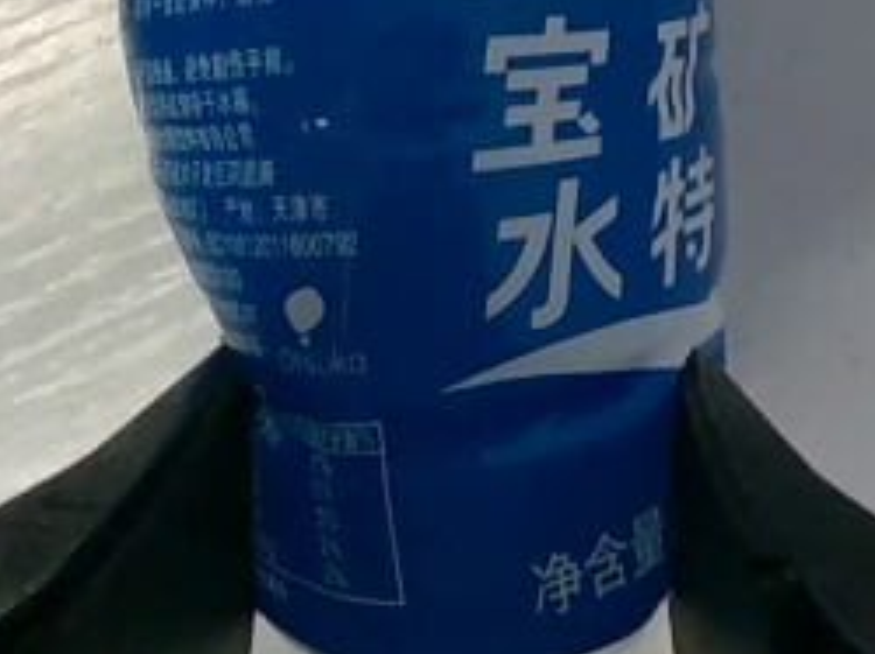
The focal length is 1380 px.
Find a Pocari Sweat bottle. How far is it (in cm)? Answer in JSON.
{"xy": [425, 8], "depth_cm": 11.3}
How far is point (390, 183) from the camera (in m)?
0.115
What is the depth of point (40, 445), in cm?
19.0
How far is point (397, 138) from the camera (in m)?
0.114
